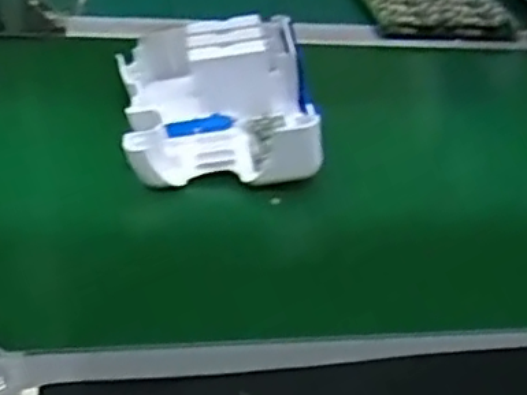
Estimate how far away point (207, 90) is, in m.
0.555
